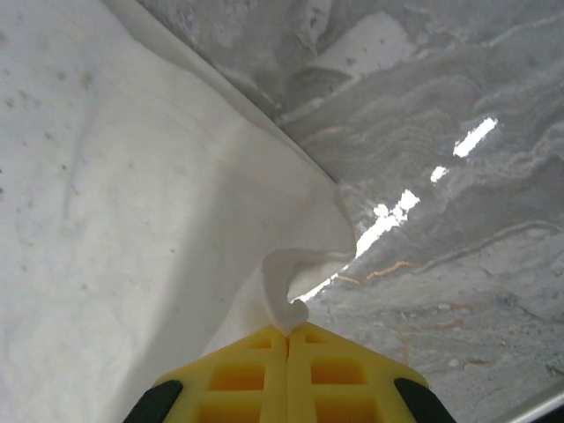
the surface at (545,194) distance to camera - 0.147 metres.
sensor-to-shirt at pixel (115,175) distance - 0.156 metres.
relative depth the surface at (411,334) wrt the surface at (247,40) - 0.053 metres.
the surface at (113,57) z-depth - 0.135 metres.
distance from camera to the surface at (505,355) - 0.185 metres.
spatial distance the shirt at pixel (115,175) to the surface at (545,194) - 0.190 metres.
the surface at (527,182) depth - 0.145 metres.
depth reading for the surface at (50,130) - 0.149 metres.
